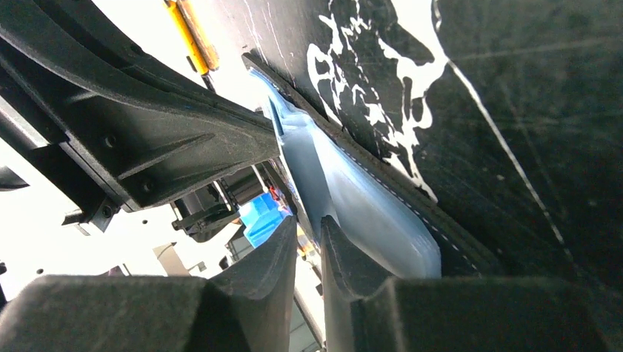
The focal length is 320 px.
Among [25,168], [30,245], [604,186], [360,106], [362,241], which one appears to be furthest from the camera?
[30,245]

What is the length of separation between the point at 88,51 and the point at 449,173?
0.467 ft

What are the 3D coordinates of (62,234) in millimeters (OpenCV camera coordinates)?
(-295, 70, 375)

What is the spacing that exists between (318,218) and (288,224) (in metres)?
0.014

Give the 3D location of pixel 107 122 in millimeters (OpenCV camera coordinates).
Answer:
(-93, -24, 145)

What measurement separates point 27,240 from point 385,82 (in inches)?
18.02

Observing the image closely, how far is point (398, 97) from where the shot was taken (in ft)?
0.215

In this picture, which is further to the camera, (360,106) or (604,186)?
(360,106)

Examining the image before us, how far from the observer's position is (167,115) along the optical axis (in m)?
0.147

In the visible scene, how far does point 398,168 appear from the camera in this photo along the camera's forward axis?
8.3 cm

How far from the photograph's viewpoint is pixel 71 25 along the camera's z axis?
0.431 ft

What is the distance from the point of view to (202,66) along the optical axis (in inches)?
18.38

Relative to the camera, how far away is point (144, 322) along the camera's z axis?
30 mm

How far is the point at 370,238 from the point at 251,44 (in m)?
0.111

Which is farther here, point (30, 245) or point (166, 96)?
point (30, 245)

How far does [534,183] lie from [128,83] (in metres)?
0.147

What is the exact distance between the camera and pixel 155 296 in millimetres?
32

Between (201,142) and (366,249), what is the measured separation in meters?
0.096

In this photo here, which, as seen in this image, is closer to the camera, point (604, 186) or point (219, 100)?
point (604, 186)

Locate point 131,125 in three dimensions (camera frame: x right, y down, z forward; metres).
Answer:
(-0.083, -0.023, 0.148)

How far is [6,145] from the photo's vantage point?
12.2 cm

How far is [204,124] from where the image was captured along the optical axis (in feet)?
0.500

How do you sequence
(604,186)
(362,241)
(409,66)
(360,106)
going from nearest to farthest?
(604,186) < (409,66) < (360,106) < (362,241)
